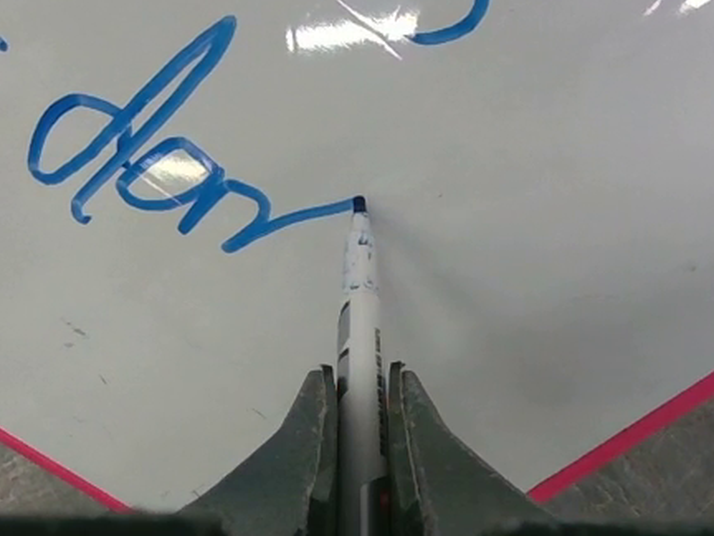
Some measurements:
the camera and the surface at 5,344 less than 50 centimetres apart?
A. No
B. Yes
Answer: B
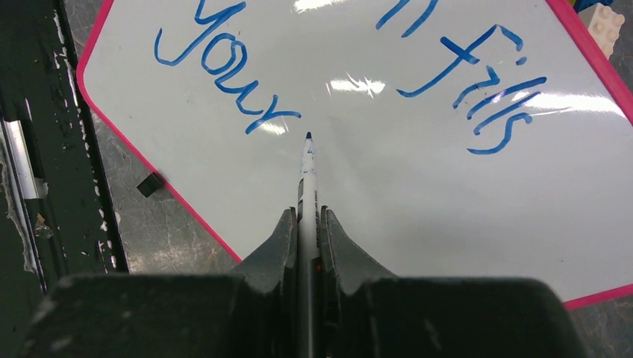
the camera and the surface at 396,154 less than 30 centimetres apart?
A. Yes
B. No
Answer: A
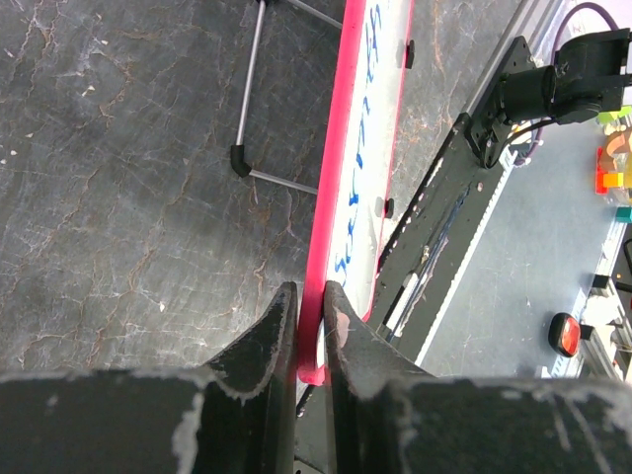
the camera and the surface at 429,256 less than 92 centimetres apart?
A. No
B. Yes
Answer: B
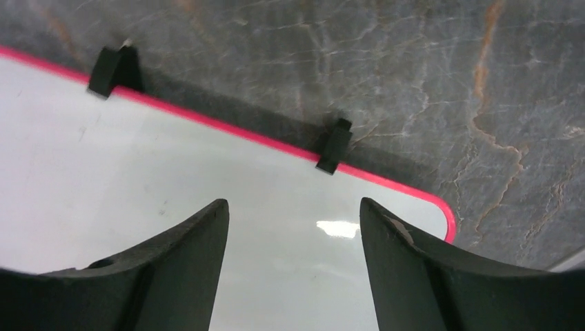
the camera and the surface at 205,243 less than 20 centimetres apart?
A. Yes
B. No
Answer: A
